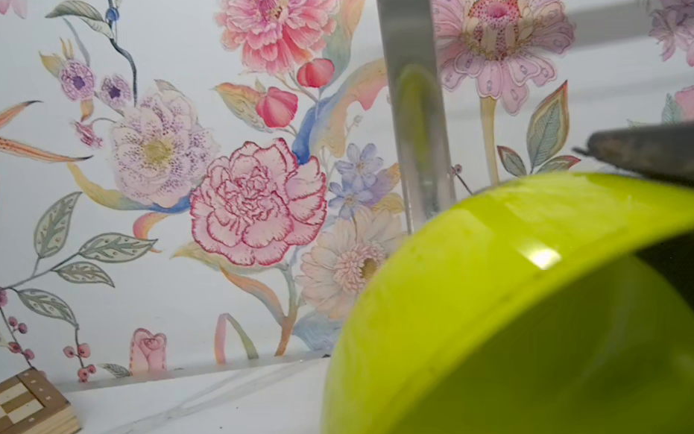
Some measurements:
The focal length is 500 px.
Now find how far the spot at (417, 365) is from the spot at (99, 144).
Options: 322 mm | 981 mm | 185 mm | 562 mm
562 mm
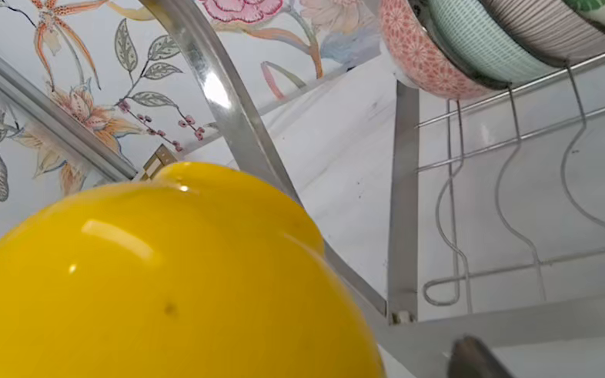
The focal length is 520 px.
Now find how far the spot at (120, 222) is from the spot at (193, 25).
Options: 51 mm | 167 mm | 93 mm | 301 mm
167 mm
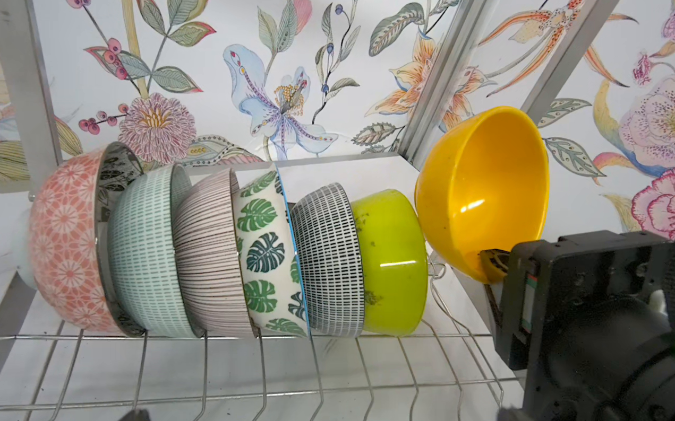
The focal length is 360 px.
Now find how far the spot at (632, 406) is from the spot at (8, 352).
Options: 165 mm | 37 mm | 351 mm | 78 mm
351 mm
